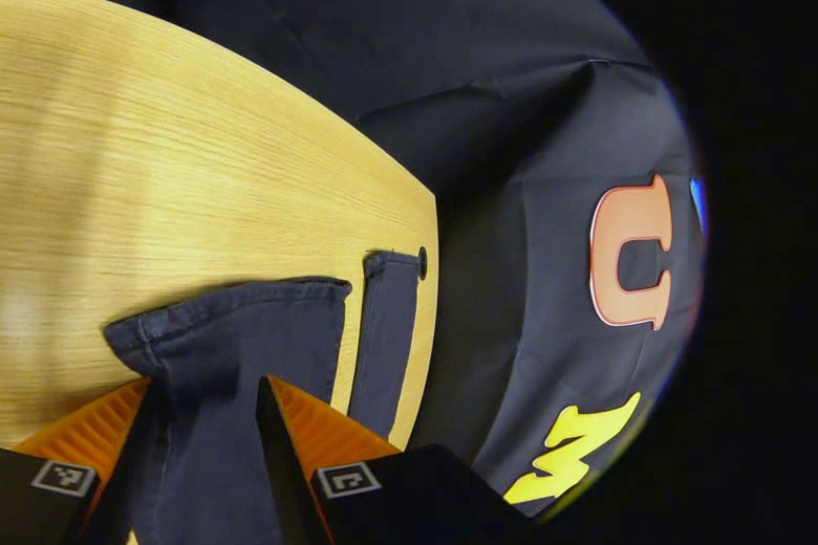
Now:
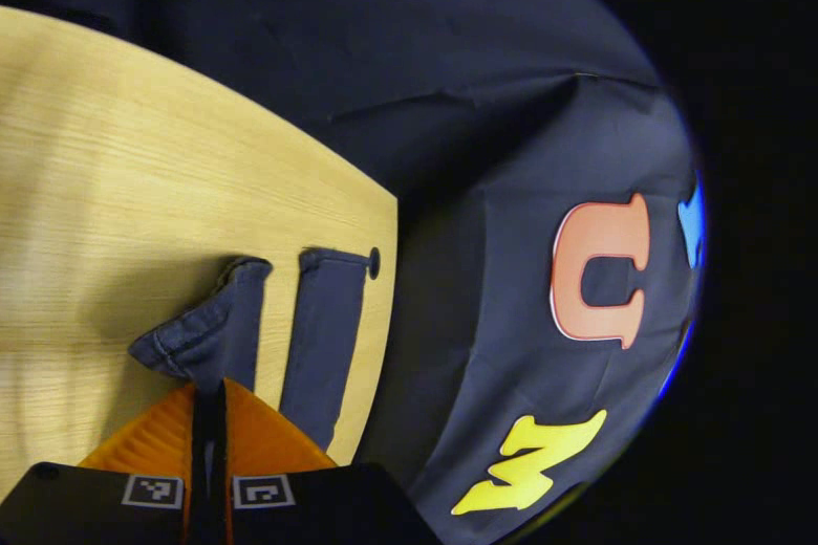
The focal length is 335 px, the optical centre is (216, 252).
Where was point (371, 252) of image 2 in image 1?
[420, 251]
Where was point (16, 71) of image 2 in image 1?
[52, 50]
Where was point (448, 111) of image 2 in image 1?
[475, 103]
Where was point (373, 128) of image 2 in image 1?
[402, 124]
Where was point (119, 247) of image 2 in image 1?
[193, 261]
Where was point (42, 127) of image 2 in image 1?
[92, 115]
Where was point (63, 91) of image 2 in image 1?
[113, 74]
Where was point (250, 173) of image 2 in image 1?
[315, 171]
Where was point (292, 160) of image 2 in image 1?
[349, 158]
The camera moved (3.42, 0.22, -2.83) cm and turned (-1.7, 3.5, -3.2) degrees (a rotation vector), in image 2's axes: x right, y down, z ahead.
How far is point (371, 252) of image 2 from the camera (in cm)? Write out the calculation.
Match in image 1: (420, 251)
Lens distortion: too large to triangulate
Depth ~ 46.5 cm
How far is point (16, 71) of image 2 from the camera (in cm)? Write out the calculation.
Match in image 1: (52, 50)
Lens distortion: too large to triangulate
Depth ~ 12.6 cm
